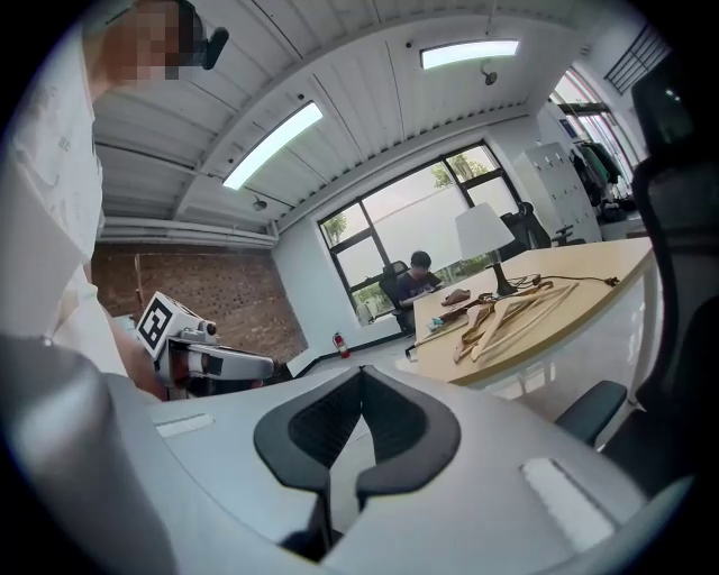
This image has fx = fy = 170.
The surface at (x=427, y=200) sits 2.66 m from the camera.
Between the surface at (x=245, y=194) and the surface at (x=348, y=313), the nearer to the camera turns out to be the surface at (x=245, y=194).
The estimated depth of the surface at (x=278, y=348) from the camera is 2.53 m.
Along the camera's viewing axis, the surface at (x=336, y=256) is 3.19 m out.
